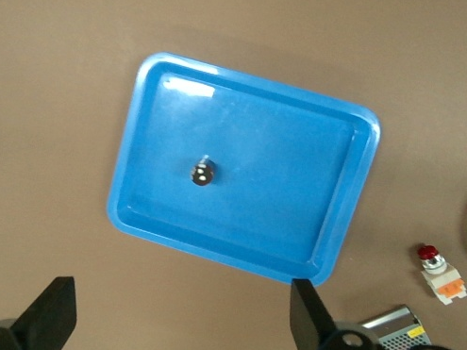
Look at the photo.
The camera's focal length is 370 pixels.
<question>Is the blue tray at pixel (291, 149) located at the right of the gripper, in this picture? (yes/no)</question>
<answer>Yes</answer>
<question>Wrist camera view: which way, up or down, to aim the gripper at the blue tray? Answer in a sentence.</question>
<answer>Going by the hand-eye camera, the hand must shift toward the blue tray up.</answer>
<question>How far should I advance the hand so its fingertips are level with the blue tray (mm)? Answer in a sentence.</question>
<answer>To be level with the blue tray, the gripper must still advance 362 millimeters.</answer>
